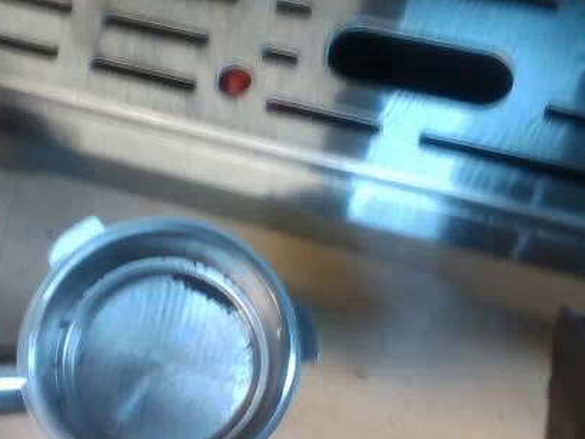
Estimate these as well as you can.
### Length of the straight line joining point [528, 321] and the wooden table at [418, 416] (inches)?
~2.0in

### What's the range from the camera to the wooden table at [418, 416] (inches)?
~12.1in

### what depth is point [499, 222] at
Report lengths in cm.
~26.1cm

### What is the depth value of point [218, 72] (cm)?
~27.9cm

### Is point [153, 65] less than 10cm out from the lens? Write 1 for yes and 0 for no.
0

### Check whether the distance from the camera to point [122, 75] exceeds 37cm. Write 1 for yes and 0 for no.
0

